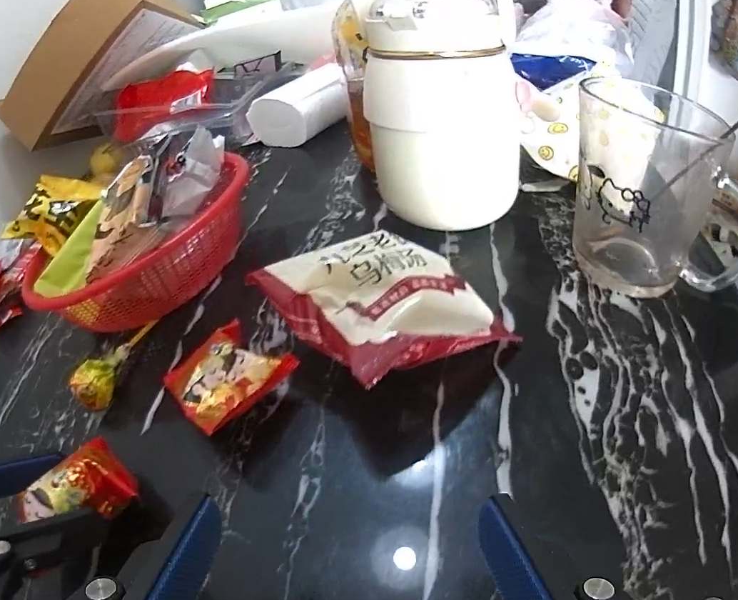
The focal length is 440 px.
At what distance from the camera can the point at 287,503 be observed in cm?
16.4

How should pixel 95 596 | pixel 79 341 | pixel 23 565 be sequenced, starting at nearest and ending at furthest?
pixel 95 596, pixel 23 565, pixel 79 341

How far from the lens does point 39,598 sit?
0.431 feet

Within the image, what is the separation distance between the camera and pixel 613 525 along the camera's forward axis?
0.137 meters

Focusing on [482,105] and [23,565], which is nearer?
[23,565]

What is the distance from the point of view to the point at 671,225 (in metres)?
0.182

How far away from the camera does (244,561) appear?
146 millimetres

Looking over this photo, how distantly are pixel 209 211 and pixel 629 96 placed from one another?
24.8 cm

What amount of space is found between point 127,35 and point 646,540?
0.631 meters

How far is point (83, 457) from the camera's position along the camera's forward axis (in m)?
0.145

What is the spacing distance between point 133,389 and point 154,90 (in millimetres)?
452

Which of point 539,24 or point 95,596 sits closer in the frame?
point 95,596

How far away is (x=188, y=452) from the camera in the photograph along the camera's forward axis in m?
0.188

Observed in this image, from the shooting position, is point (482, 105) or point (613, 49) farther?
point (613, 49)

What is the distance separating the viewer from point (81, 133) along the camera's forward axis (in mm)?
507

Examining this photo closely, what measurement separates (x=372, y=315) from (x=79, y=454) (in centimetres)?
14.0

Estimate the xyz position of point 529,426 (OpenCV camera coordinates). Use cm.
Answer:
(7.1, 5.2, 17.6)

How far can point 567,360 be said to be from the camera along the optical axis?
20.0cm

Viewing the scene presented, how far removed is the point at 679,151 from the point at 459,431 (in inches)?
6.52

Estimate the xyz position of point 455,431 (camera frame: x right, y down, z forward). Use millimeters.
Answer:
(38, 55, 180)

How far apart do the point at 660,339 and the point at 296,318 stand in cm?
19.1

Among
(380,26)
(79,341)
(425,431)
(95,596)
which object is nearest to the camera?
(95,596)

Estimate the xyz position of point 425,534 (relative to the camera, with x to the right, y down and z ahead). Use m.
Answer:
(0.022, 0.087, 0.148)
